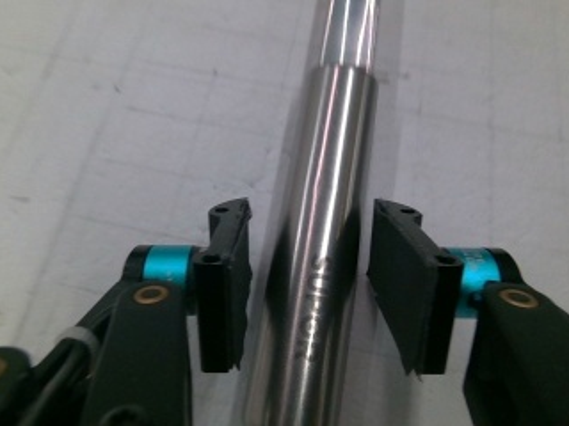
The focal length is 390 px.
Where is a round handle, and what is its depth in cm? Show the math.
Position in the image: (315, 258)
Opposite edges: (281, 208), (360, 219)
Span in the image = √((360 − 281)² + (219 − 208)²) = 80 px
True span ≈ 1.9 cm
Depth = focal length × true span / span in the image = 390 × 1.9 / 80 = 9.3 cm
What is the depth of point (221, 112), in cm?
12.8
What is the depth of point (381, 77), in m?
0.135
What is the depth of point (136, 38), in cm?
13.7
